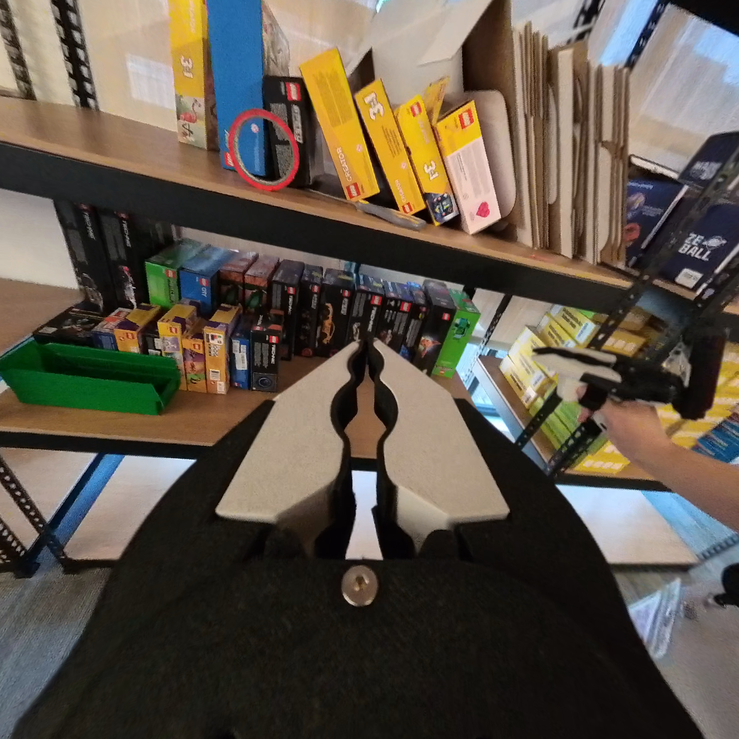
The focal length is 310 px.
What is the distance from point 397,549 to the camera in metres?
0.482

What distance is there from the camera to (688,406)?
369 millimetres

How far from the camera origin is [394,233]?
0.465 m

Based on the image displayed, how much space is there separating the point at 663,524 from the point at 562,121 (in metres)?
2.003

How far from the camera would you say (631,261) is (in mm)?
776

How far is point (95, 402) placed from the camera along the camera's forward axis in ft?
2.211

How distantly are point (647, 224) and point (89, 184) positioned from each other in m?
1.096

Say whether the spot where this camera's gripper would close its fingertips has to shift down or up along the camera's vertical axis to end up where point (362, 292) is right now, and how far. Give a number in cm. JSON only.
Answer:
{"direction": "up", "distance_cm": 21.8}

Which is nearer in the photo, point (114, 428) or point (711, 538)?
point (114, 428)

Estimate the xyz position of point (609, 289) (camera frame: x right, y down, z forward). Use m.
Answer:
(0.428, -0.143, 0.553)

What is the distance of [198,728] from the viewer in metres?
0.038

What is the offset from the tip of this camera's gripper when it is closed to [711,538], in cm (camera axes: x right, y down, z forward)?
(185.3, 92.9, 152.7)

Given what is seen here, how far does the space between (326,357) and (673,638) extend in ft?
3.061

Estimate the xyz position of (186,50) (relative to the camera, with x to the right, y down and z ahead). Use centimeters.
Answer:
(-35.1, -61.1, 59.4)

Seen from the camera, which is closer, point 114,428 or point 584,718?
point 584,718

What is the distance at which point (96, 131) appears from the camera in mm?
526

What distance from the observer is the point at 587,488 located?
167.0 centimetres

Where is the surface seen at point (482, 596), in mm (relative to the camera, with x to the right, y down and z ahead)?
(18, 36, 49)

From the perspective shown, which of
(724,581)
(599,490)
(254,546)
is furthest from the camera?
(599,490)

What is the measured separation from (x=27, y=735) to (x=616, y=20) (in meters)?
1.360

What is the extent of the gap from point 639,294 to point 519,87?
1.309 feet

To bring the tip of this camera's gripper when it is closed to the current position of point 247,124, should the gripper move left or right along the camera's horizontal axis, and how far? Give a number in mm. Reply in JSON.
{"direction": "left", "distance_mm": 199}

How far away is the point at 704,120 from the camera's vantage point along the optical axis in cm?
93.2

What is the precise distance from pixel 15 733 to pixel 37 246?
142.7 cm

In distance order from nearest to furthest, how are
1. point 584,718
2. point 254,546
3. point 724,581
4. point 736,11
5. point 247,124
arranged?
point 584,718, point 254,546, point 724,581, point 247,124, point 736,11

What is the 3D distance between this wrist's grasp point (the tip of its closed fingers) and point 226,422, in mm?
701

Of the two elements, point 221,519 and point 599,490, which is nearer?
point 221,519
